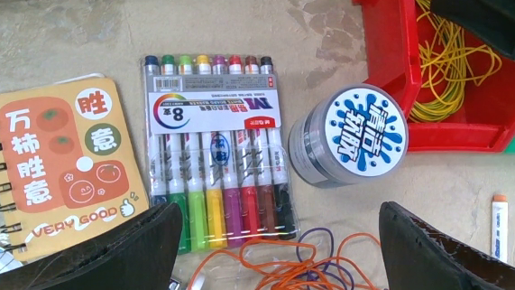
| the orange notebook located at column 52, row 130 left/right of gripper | Left |
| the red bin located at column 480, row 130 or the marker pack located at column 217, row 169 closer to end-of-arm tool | The marker pack |
